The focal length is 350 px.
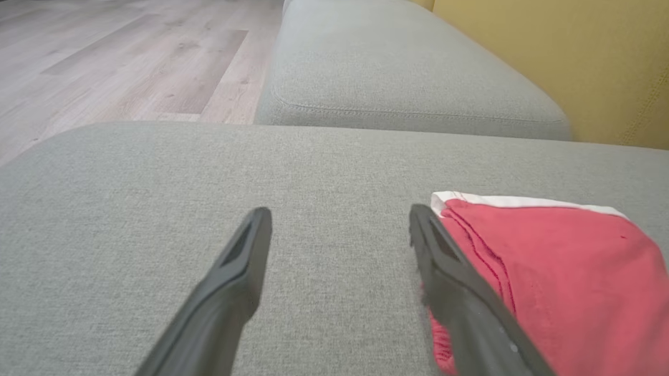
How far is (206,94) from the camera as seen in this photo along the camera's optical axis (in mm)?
1366

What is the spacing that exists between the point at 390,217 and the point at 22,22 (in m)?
2.758

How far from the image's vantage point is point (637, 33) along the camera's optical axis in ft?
1.760

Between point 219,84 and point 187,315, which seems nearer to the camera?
point 187,315

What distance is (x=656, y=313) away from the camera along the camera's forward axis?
0.165m

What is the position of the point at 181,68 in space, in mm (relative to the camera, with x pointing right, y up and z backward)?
(-691, 542, -1575)

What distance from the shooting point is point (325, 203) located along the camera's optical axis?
0.921 feet

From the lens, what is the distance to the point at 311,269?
0.744 ft

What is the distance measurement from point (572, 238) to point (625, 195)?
186 millimetres

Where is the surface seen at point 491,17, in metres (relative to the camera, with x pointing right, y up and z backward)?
(0.449, 0.490, -0.986)

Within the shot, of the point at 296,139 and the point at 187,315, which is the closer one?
the point at 187,315

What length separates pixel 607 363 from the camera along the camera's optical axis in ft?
0.484

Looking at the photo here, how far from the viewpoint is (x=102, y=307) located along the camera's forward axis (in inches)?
7.81

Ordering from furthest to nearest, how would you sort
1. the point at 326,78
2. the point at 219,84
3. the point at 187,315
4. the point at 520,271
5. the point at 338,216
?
the point at 219,84 > the point at 326,78 > the point at 338,216 > the point at 520,271 > the point at 187,315

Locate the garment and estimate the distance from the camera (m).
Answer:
[582, 285], 0.171 m

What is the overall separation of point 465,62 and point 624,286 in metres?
0.627

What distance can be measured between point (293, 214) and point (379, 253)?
0.239 feet

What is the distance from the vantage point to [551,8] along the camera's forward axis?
73.6 centimetres
